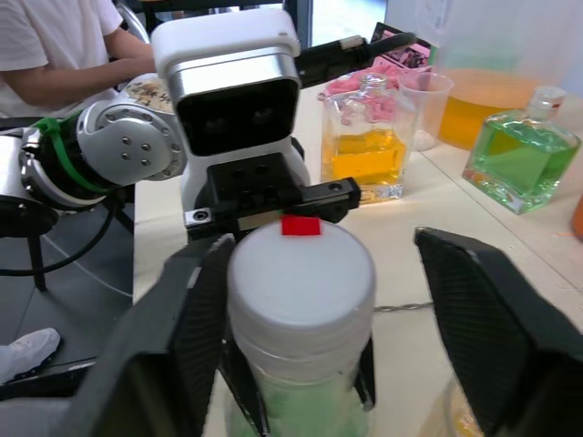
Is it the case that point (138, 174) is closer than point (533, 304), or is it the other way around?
point (533, 304)

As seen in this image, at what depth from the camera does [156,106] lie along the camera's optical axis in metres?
0.21

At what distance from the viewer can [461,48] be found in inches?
18.82

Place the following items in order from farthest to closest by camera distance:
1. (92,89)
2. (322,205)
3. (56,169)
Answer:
(92,89) > (56,169) > (322,205)

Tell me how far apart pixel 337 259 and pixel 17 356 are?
1.16 metres

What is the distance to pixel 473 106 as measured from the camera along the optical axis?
1.574 feet

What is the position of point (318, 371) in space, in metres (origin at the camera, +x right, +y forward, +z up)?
(0.007, 0.095, -0.042)

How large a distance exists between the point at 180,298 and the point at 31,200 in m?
0.24

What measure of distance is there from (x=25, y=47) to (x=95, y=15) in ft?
0.64

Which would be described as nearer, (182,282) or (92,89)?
(182,282)

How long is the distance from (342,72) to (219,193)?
0.242 ft

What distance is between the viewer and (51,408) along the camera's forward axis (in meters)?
0.38

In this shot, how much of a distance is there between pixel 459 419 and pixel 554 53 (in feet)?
1.61

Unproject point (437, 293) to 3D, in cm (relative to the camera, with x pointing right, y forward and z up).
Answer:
(3.8, 9.2, -2.0)

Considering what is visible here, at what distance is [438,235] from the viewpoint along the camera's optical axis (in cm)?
9.3

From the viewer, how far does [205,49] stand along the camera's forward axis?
0.355 ft

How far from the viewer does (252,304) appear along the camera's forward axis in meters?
0.09

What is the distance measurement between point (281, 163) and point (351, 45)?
0.06 metres

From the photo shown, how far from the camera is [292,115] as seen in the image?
0.13 metres

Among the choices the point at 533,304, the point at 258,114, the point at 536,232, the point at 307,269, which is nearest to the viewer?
the point at 533,304

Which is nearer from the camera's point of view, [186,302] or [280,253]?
[186,302]

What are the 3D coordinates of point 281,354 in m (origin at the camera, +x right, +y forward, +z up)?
(-0.002, 0.090, -0.035)

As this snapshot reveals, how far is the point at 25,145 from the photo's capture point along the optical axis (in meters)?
0.24
